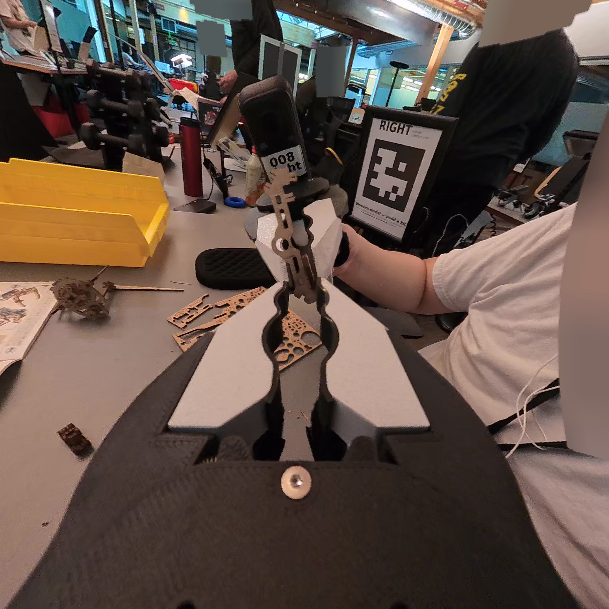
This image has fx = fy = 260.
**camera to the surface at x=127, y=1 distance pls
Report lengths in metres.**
Roughly 4.417 metres from the viewpoint.

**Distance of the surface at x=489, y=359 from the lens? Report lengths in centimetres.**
It's 30.3 centimetres away.

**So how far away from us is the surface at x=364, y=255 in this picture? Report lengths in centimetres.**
Close to 39.2 centimetres.

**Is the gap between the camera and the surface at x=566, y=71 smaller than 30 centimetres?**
No.

